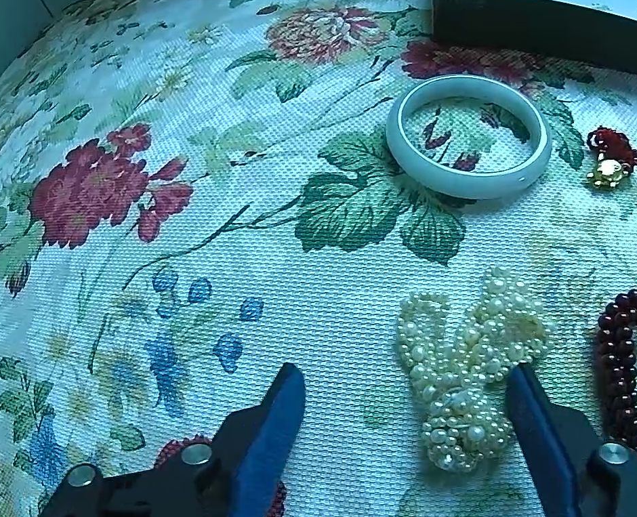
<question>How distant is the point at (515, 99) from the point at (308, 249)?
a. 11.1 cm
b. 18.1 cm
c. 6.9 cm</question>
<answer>a</answer>
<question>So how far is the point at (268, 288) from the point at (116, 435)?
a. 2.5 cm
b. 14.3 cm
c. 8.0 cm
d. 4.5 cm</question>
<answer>c</answer>
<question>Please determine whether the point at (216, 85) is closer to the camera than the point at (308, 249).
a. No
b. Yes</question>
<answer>a</answer>
